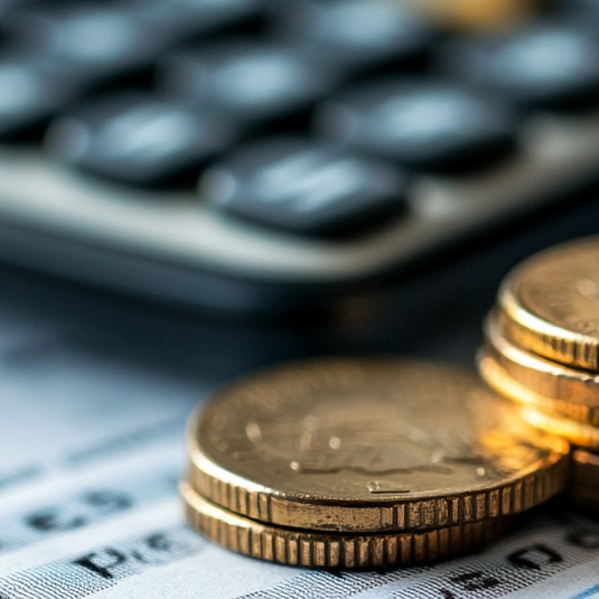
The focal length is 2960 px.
- the black calculator button at (307, 188) depth from viewpoint: 20 centimetres
